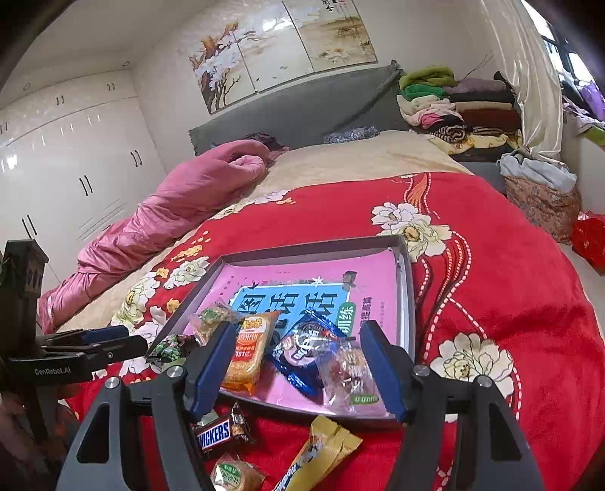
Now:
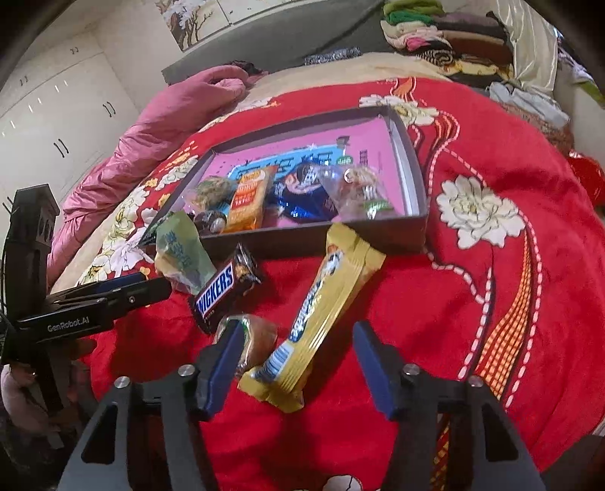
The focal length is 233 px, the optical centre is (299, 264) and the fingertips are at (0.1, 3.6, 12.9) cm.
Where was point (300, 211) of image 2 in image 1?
[295, 378]
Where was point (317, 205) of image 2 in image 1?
[309, 379]
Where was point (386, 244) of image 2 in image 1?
[365, 427]
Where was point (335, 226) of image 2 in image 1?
[319, 418]
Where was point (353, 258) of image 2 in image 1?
[332, 443]
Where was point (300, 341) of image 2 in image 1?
out of view
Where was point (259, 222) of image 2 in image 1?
[256, 381]
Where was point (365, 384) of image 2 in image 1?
out of view
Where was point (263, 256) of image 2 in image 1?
[257, 414]
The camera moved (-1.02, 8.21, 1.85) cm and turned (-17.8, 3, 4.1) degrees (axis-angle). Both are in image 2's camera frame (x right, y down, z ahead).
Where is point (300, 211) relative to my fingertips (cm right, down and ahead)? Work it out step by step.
Same point in image 1: (295, 378)
Lens distortion: too large to triangulate
Depth by eye ≈ 18.8 cm
Right of the camera = (x - centre x) × depth / focal length = (300 - 299) × 18.8 / 233 = 0.1 cm
Down from the camera = (y - centre y) × depth / focal length = (211 - 264) × 18.8 / 233 = -4.3 cm
From the fingertips = (right, down, depth) - fingertips = (0.1, -4.3, 18.8) - (0.1, 3.6, 12.9) = (0.0, -7.9, 5.9) cm
Between the fingers? no
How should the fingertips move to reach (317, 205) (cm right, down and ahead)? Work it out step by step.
Same point in image 1: (309, 379)
Lens distortion: too large to triangulate
Depth by eye ≈ 17.6 cm
Right of the camera ≈ 1.3 cm
Down from the camera ≈ -4.6 cm
From the fingertips = (right, down, depth) - fingertips = (1.3, -4.6, 17.6) - (0.1, 3.6, 12.9) = (1.2, -8.2, 4.7) cm
Between the fingers? no
